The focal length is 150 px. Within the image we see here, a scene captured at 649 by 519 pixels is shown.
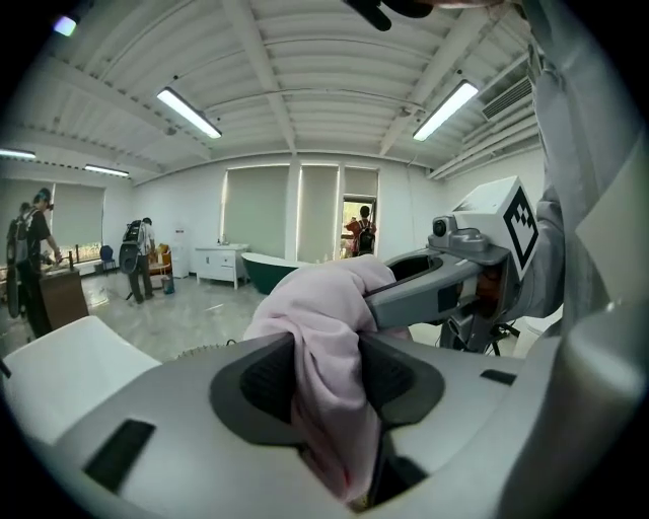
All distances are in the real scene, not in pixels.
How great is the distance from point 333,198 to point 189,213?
349.8cm

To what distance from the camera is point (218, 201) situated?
2969mm

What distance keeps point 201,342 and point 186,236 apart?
123.02 inches

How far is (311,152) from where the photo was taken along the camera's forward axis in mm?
2806

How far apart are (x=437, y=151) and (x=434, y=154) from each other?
0.425 ft

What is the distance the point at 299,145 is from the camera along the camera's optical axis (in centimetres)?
254.2

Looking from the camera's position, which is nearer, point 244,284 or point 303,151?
point 303,151

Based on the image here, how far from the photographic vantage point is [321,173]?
9.857 feet

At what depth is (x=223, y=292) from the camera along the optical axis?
8.161ft

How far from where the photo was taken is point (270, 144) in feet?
8.337

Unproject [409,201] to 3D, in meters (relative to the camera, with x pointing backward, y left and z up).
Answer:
(-2.940, -1.811, 1.251)

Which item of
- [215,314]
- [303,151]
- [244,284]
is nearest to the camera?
[215,314]

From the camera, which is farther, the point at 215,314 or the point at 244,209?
the point at 244,209

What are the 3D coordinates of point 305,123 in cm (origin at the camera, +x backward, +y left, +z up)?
(-202.0, 31.1, 224.0)

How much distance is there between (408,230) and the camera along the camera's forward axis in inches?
119.11

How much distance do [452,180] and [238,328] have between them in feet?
15.357

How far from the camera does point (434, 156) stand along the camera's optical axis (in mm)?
2471
